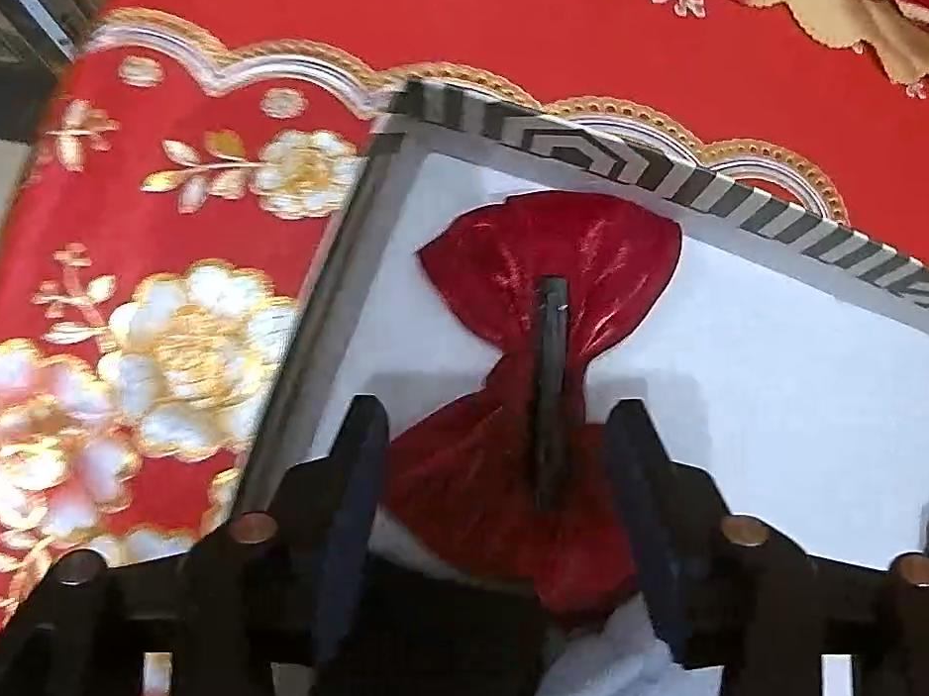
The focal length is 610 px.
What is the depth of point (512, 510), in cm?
13.4
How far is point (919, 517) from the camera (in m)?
0.152
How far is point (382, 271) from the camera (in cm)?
16.0
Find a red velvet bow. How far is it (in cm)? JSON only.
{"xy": [461, 470], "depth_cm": 13.7}
